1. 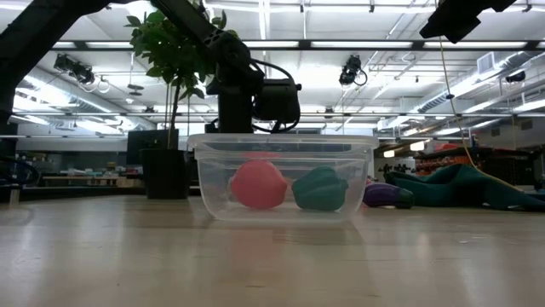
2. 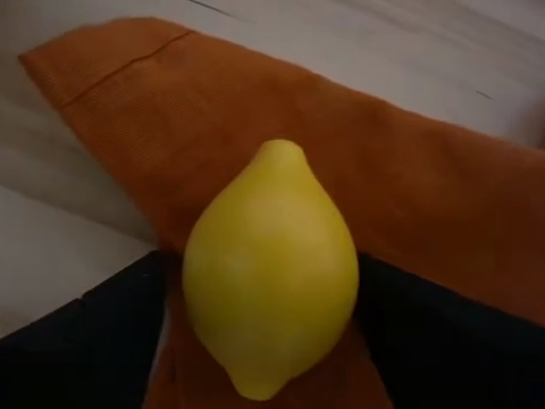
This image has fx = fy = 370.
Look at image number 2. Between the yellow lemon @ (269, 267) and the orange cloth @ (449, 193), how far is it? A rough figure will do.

About 0.06 m

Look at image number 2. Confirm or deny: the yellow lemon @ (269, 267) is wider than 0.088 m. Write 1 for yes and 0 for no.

0

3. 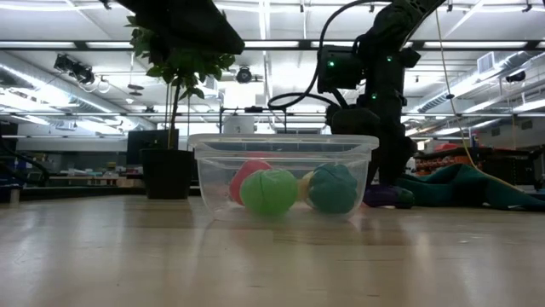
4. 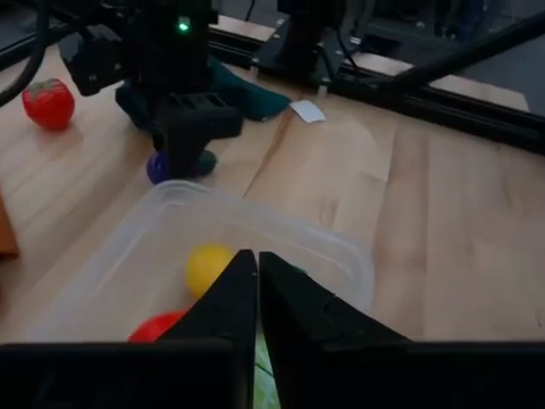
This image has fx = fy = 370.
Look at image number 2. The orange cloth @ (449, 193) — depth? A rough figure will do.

About 0.10 m

